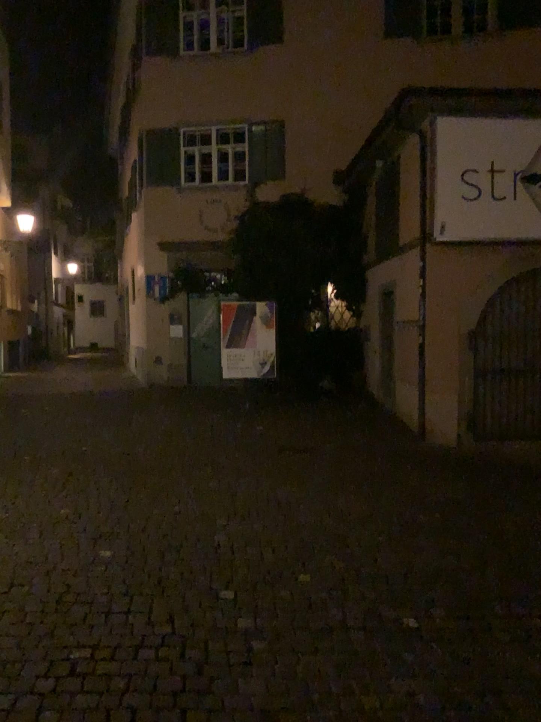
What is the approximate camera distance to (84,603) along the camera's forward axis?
3.23 metres

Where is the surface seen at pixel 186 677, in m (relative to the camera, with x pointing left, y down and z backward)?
(0.37, 1.43, -2.65)

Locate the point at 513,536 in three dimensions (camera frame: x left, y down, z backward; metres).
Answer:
(-1.88, 1.41, -4.62)

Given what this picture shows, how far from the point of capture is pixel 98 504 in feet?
15.9

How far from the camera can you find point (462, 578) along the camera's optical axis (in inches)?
153

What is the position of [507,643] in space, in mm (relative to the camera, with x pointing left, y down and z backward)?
(-1252, 1525, -3154)

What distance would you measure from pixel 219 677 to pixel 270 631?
0.48m

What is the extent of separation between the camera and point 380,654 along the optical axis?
2.95 meters

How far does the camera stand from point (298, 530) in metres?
4.58

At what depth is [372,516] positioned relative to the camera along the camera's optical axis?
4.96 metres

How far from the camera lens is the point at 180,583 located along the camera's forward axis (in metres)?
3.57

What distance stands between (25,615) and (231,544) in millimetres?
1513

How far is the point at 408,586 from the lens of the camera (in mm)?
3734

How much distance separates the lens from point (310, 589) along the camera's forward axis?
3.61 metres
